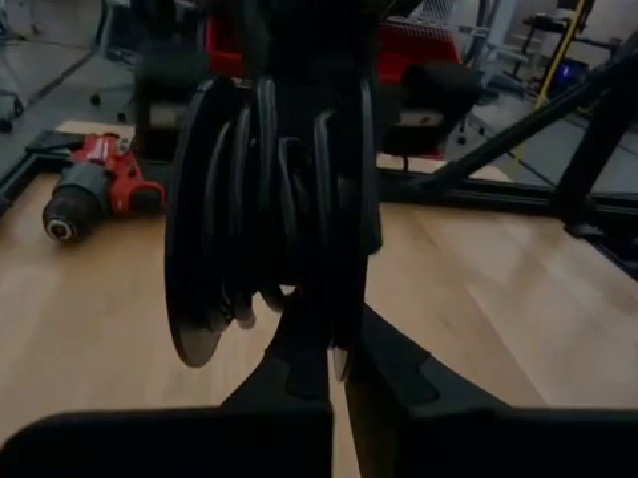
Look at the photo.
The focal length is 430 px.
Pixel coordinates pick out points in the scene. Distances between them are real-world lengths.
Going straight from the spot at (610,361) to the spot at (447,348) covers 157 mm.
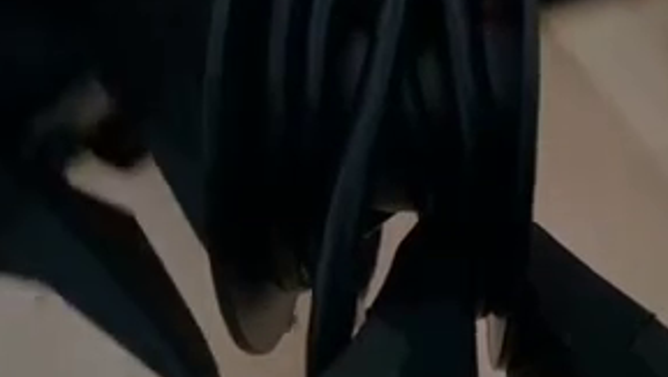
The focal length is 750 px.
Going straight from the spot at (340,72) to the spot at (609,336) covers 46 mm.
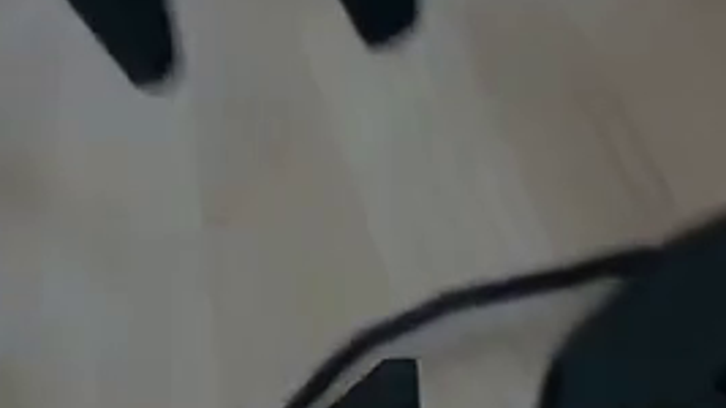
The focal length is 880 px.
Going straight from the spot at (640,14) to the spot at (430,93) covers 52 mm.
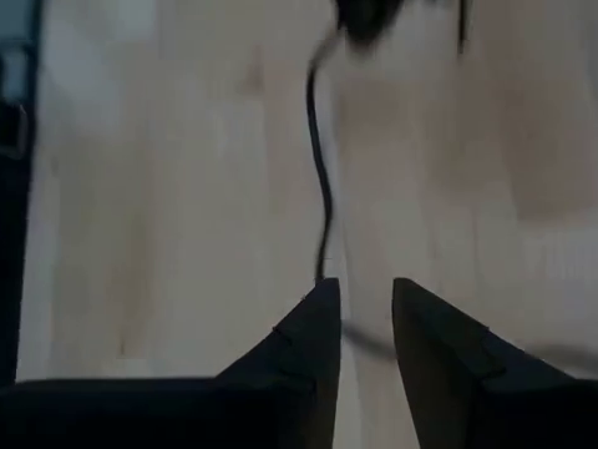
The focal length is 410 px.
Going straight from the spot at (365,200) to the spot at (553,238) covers 90 mm.
